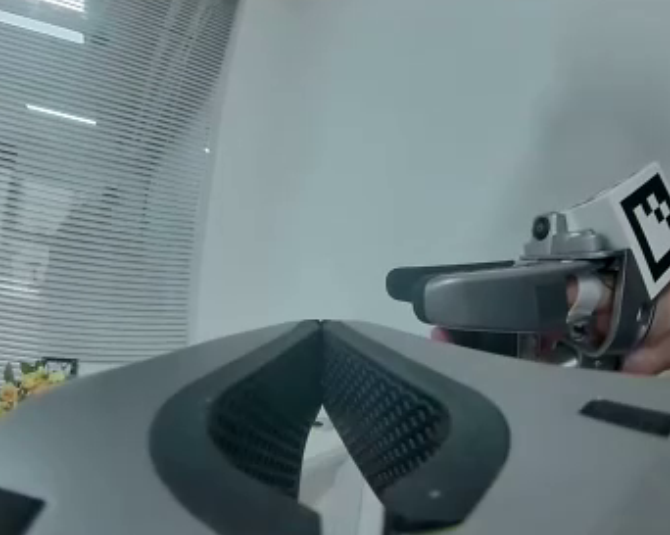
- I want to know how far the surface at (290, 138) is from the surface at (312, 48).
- 42.3 cm.
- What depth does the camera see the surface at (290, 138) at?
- 110.0 cm.
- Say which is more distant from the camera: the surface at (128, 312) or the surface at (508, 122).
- The surface at (128, 312).
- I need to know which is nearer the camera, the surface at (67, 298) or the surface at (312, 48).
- The surface at (67, 298).
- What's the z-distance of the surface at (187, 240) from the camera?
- 102.6 cm.
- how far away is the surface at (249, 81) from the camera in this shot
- 104.9 cm.
